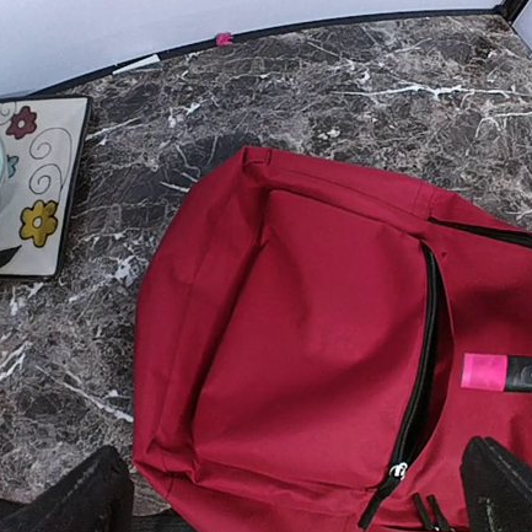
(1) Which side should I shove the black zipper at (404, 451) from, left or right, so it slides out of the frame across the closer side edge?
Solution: left
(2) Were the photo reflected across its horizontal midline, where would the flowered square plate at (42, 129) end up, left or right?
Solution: left
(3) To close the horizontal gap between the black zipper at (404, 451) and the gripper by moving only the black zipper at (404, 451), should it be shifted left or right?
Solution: left
